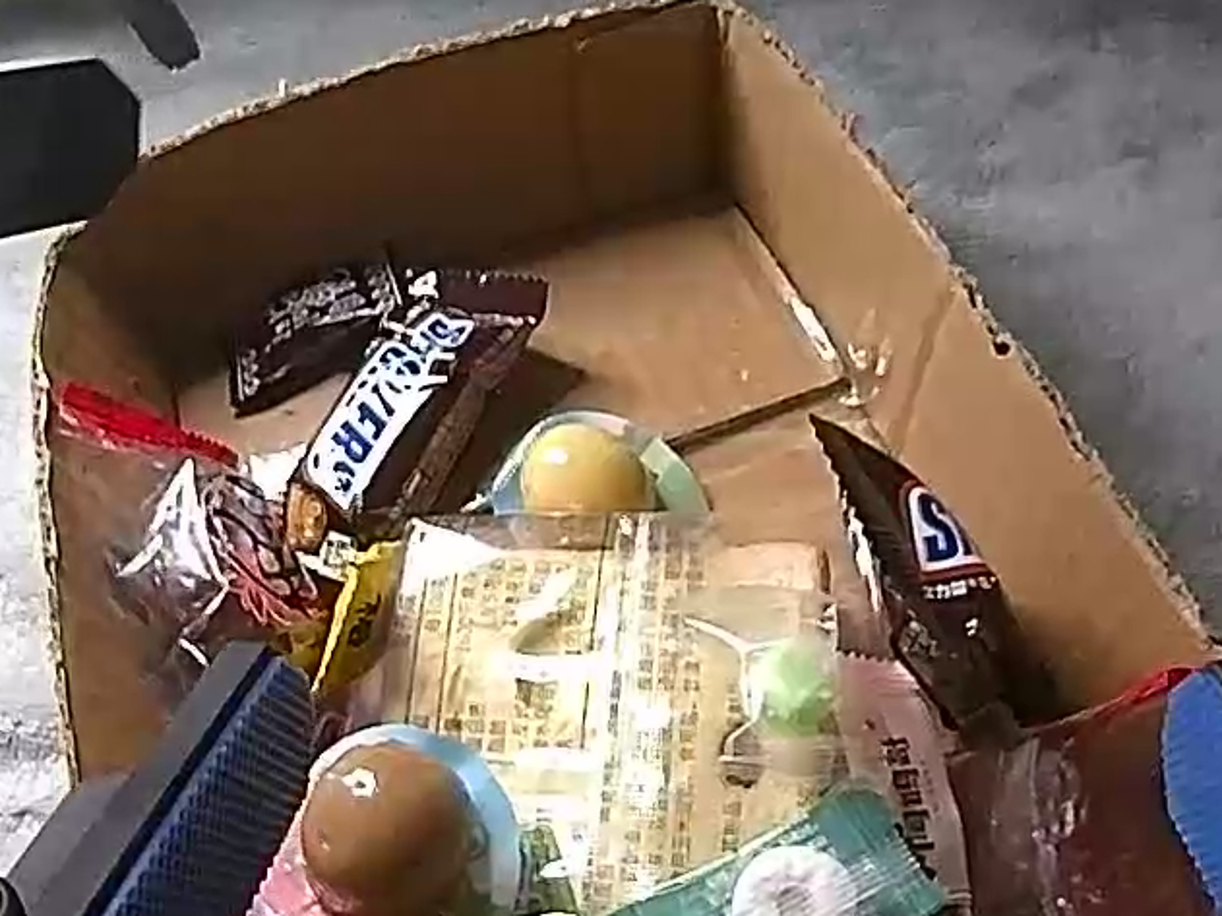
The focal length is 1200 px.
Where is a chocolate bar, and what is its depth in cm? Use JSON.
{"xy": [394, 432], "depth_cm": 24.2}
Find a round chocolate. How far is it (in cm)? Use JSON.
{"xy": [384, 808], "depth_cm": 16.2}
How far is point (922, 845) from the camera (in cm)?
17.6
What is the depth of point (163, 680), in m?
0.193
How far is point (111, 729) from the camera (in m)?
0.174
